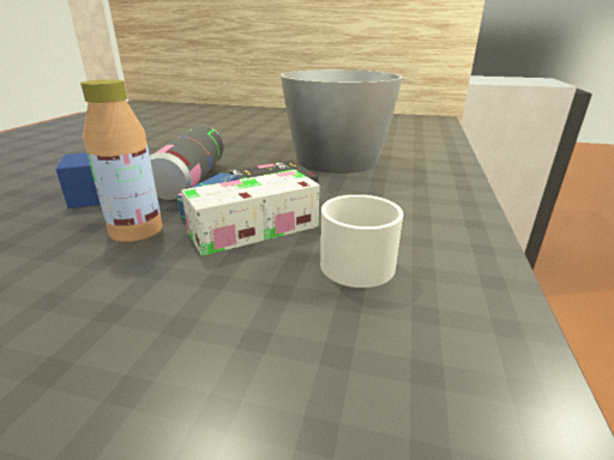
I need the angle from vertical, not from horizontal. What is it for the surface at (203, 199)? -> Approx. 90°.
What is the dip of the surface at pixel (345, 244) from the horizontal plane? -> Approx. 90°.
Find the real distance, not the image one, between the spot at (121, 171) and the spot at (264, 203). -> Approx. 114 mm.
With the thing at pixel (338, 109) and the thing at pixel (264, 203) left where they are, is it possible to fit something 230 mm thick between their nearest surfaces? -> Nope.
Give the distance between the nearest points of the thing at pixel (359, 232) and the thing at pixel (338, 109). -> Approx. 172 mm.
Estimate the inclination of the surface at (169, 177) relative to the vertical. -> Approx. 0°.
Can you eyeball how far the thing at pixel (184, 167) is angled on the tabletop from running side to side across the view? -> Approx. 86°.
